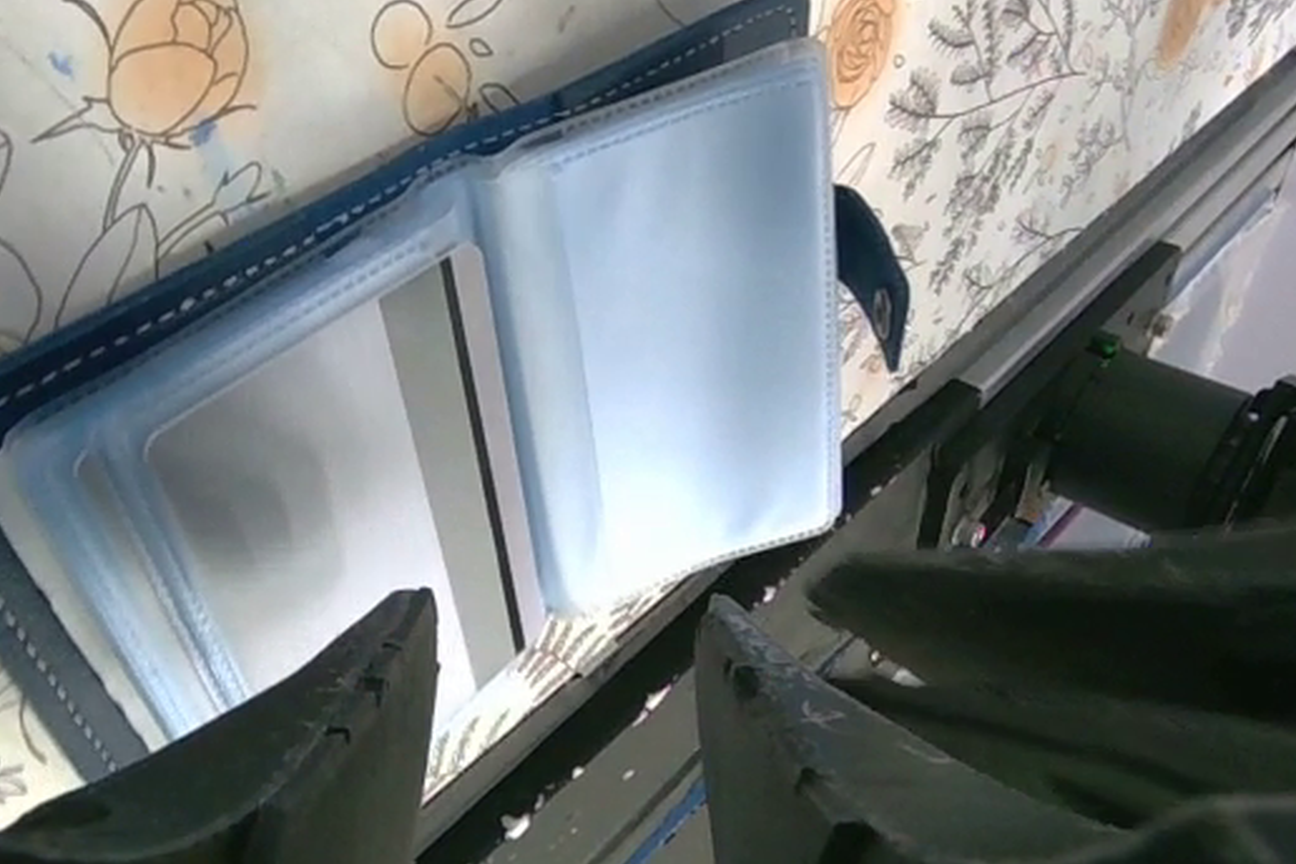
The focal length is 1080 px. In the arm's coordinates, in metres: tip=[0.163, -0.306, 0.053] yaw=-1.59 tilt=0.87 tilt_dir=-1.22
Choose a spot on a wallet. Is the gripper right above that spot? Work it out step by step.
Wallet: pixel (470, 393)
Spot straight below the gripper: (420, 529)
Offset right in the picture ≈ 0.011 m
Offset up in the picture ≈ 0.019 m
Picture right, in the arm's axes = (cos(yaw), sin(yaw)) = (cos(-1.59), sin(-1.59)) = (-0.019, -1.000)
Picture up, in the arm's axes = (-sin(yaw), cos(yaw)) = (1.000, -0.019)
Move = offset right · picture right + offset up · picture up = 0.011 · (-0.019, -1.000) + 0.019 · (1.000, -0.019) = (0.019, -0.011) m
New position = tip + move = (0.163, -0.306) + (0.019, -0.011) = (0.182, -0.317) m
Distance to move = √(0.019² + (-0.011)²) = 0.022 m
Lined up (within 0.02 m)? 0.022 ≥ 0.02, so no
